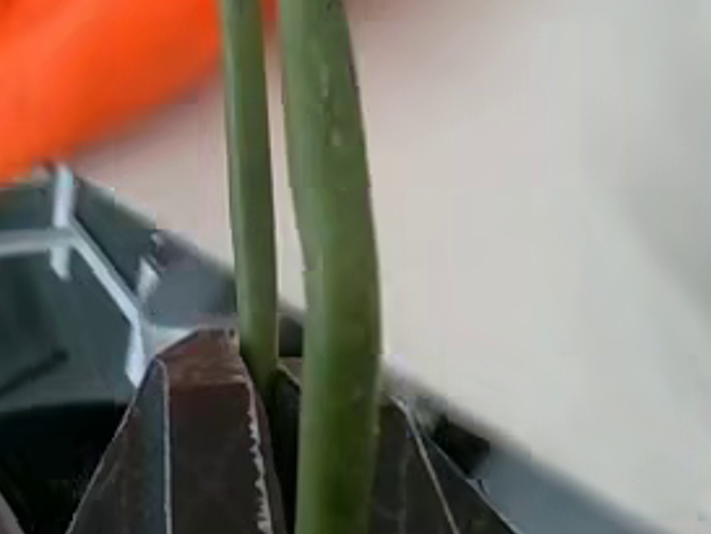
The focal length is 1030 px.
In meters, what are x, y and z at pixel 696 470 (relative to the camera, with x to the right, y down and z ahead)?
(0.039, 0.024, 0.127)

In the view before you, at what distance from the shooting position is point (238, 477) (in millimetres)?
67

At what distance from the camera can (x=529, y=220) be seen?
141 mm

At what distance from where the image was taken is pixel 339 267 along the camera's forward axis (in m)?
0.06

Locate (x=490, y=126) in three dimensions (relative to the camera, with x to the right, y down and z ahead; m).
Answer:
(0.017, -0.019, 0.142)

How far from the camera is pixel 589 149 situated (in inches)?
5.17

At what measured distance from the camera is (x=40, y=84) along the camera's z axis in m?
0.24

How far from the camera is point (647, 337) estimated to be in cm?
12.9

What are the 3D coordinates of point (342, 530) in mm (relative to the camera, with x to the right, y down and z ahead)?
(-1, 16, 63)

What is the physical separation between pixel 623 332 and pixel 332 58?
80 mm

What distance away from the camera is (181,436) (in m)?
0.07

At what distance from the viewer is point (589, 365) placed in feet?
0.45

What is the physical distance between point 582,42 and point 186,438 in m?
0.08

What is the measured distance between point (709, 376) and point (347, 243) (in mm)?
74

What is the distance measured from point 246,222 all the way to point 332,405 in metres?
0.04

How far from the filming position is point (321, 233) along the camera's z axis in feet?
0.20
